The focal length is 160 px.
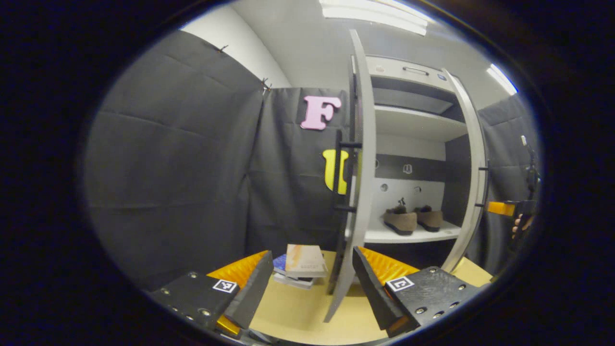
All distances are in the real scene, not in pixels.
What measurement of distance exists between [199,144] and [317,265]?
100.3 cm

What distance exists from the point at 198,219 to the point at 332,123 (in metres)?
1.20

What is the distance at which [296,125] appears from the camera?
1139 mm

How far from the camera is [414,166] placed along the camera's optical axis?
0.66 meters

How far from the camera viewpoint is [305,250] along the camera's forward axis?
2.740 feet

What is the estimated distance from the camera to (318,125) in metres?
1.12

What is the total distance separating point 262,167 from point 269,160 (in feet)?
0.27

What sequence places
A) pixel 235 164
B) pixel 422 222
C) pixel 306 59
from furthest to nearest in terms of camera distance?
pixel 306 59, pixel 235 164, pixel 422 222

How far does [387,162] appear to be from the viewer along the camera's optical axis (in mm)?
702

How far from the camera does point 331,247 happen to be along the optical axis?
1001mm

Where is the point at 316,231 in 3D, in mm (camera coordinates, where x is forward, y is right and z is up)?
(1031, 62, -455)

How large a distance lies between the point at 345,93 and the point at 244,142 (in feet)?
3.15

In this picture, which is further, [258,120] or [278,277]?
[258,120]

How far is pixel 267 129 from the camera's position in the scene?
1.14 m

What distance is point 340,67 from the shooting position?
2022 mm

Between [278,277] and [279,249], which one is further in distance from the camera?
[279,249]

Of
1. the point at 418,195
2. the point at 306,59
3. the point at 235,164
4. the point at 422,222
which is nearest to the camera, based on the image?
the point at 422,222

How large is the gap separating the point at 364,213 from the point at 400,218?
1.315ft

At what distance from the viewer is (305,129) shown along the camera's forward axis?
113.0 cm

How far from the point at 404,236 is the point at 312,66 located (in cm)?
300.0

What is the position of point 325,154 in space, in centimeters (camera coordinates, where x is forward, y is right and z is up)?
(107.8, 13.0, 16.5)

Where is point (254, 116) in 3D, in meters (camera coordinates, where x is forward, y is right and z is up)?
(1.144, -0.443, 0.564)

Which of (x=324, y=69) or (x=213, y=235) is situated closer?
(x=213, y=235)
